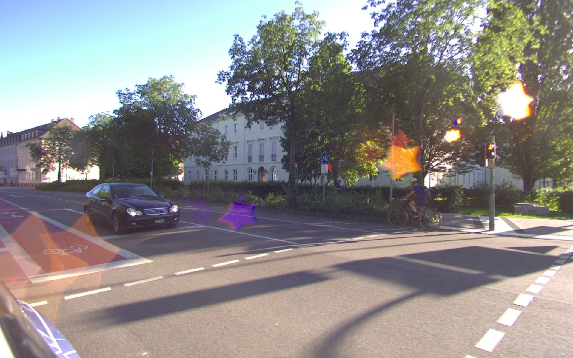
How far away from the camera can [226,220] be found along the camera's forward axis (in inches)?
461

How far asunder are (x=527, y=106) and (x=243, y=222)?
849 inches

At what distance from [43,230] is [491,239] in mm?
13011

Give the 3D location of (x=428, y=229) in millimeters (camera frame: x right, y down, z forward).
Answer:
(4910, 1698, 10003)

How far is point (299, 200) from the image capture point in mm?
17049

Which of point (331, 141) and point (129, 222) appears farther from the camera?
point (331, 141)

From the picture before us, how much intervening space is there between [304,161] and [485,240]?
1708 centimetres

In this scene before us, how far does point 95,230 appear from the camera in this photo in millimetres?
8898

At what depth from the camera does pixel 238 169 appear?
2038 inches

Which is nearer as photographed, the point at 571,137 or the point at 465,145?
the point at 465,145

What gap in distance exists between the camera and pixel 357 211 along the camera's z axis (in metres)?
13.5

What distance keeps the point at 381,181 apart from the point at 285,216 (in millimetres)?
23254

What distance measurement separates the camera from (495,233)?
9.64 metres

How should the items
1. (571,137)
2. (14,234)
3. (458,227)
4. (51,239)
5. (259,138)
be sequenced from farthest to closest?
(259,138), (571,137), (458,227), (14,234), (51,239)

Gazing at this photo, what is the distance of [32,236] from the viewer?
808cm

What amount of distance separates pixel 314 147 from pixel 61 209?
1693 centimetres

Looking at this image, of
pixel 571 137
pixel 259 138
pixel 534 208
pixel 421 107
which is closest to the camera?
pixel 421 107

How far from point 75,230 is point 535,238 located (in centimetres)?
1362

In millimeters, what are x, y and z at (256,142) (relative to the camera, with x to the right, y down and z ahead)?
(-4252, -5726, 49012)

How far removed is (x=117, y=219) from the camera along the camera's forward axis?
8125 mm

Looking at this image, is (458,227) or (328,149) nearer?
(458,227)

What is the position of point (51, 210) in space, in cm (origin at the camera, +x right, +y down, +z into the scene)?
(-1181, 160, 1523)

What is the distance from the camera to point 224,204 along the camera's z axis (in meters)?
20.4
